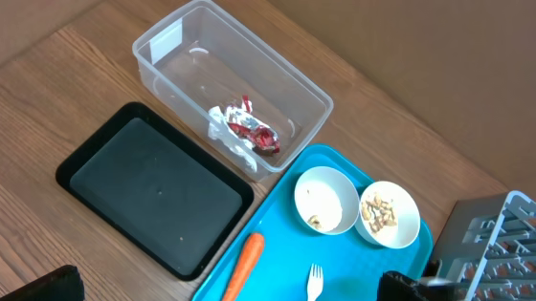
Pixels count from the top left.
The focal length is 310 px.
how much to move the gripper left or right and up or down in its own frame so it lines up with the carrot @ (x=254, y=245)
37 mm right; 251 mm down.
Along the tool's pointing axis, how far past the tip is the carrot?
326 mm.
